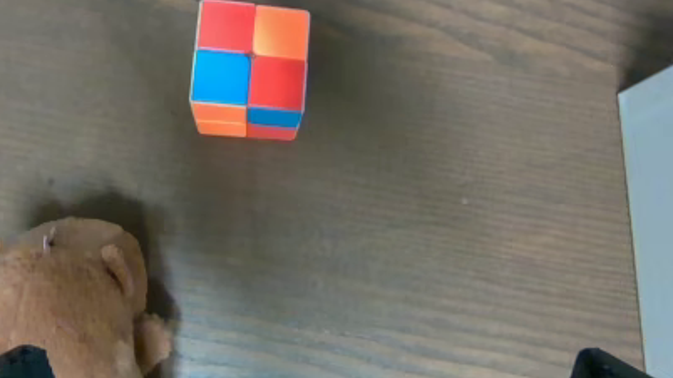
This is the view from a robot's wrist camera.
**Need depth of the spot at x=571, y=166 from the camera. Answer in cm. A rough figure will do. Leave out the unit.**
31

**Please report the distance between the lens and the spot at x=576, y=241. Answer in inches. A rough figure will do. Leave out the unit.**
12

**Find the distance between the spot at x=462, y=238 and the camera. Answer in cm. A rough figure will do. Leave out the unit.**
29

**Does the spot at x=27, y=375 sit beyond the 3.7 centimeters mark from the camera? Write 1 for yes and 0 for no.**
1

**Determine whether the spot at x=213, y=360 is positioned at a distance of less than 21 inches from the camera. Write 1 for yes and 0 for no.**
1

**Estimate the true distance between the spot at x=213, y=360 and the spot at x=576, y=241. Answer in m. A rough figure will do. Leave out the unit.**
0.20

